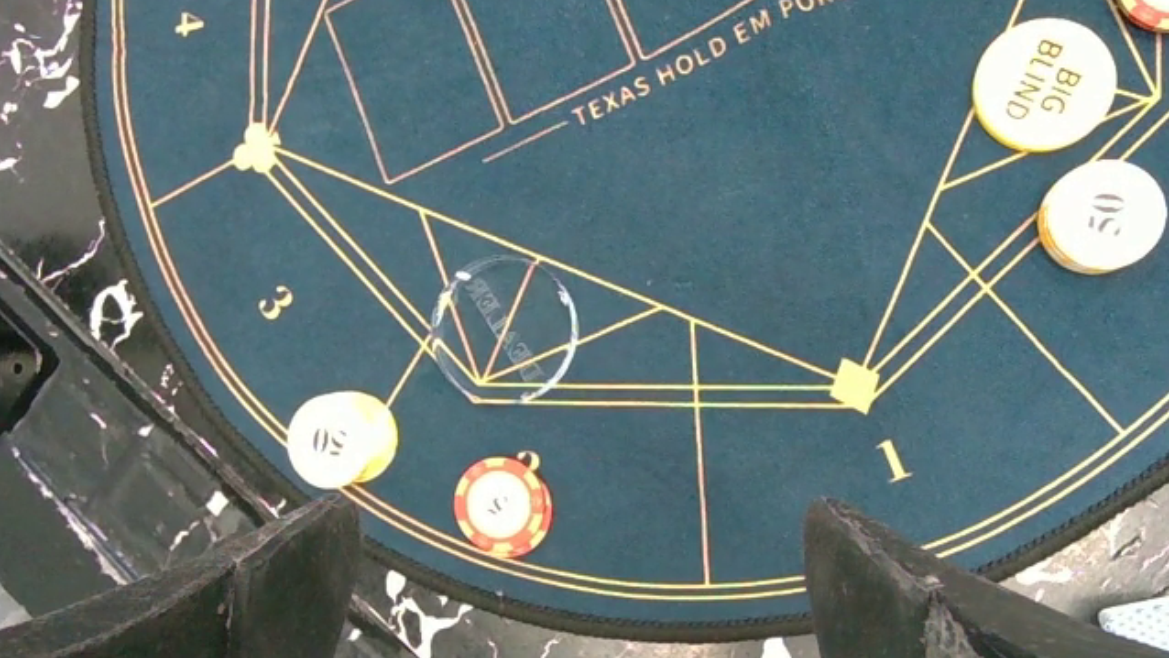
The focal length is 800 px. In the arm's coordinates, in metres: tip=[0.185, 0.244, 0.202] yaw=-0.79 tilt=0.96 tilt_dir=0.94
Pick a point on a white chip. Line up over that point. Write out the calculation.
White chip: pixel (1045, 83)
Spot straight below the gripper: (691, 493)
Error right in the image ≈ 0.140 m
Error up in the image ≈ 0.156 m
Image right, in the arm's axes = (cos(yaw), sin(yaw)) = (cos(-0.79), sin(-0.79)) = (0.704, -0.710)
Image up, in the arm's axes = (-sin(yaw), cos(yaw)) = (0.710, 0.704)
Move = error right × image right + error up × image up = 0.140 × (0.704, -0.710) + 0.156 × (0.710, 0.704) = (0.209, 0.010) m
New position = tip + move = (0.185, 0.244) + (0.209, 0.010) = (0.394, 0.254) m
Distance to move = √(0.209² + 0.010²) = 0.209 m
Already lined up (within 0.02 m)? 0.209 ≥ 0.02, so no
